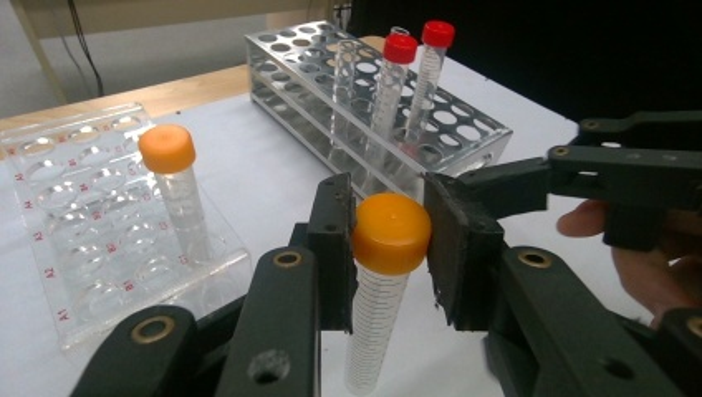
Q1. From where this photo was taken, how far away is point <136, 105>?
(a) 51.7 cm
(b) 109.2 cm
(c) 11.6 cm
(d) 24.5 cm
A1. d

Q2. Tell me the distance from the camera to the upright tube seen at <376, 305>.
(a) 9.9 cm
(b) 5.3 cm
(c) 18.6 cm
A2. a

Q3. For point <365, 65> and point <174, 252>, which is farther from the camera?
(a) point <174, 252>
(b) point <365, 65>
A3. b

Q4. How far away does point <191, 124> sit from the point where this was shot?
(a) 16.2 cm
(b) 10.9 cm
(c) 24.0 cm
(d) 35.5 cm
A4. d

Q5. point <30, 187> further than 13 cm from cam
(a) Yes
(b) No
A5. a

